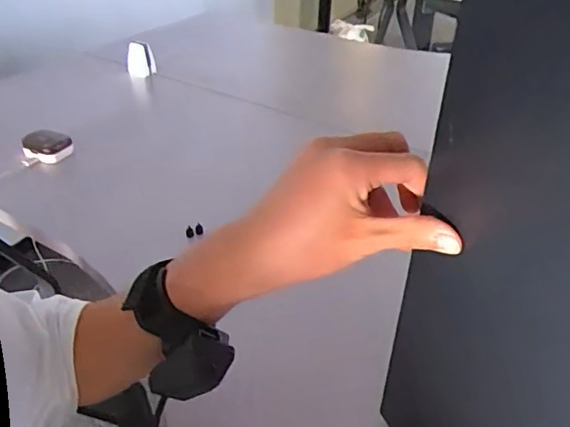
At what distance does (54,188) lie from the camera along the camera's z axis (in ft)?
3.354

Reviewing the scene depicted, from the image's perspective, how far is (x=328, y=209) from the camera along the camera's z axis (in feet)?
1.018

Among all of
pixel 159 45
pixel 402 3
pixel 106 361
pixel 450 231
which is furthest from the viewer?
pixel 402 3

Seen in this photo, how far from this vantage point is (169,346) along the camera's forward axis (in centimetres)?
37.6

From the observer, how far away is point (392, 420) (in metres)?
0.424

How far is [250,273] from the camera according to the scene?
326 millimetres

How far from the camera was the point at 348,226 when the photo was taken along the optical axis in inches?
12.42

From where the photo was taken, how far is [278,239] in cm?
31.7

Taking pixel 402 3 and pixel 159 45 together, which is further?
pixel 402 3

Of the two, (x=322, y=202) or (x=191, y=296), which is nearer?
(x=322, y=202)

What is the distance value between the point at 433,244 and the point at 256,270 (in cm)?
10.5

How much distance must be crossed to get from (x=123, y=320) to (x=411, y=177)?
246mm

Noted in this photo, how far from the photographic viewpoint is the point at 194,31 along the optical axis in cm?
142.8

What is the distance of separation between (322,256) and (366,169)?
5.7cm

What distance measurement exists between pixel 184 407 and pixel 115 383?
60 millimetres

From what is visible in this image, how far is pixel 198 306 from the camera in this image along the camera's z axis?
357mm

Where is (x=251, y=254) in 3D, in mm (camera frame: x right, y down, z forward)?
(-20, 24, 322)

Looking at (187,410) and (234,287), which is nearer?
(234,287)

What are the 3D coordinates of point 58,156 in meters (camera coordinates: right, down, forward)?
(-0.335, -0.084, 0.805)

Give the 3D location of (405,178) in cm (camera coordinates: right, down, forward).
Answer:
(7.2, -2.1, 32.6)

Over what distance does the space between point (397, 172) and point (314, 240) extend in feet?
0.208

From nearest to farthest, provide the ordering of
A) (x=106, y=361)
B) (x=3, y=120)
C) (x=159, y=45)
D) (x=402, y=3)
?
(x=106, y=361)
(x=3, y=120)
(x=159, y=45)
(x=402, y=3)

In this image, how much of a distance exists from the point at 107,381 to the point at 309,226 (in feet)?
0.771
